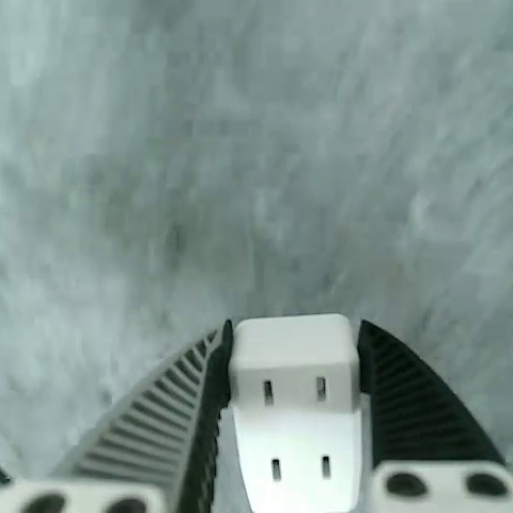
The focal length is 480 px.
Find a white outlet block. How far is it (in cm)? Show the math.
Location: (294, 368)
Edge pixels: (234, 417), (361, 412)
Size in pixels = sqrt((361 - 234)**2 + (417 - 412)**2) = 127 px
Physical size ~ 3.0 cm
Distance = focal length * physical size / size in pixels = 480 * 3.0 / 127 = 11.3 cm
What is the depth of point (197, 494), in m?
0.079
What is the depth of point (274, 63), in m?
0.135
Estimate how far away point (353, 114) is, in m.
0.134
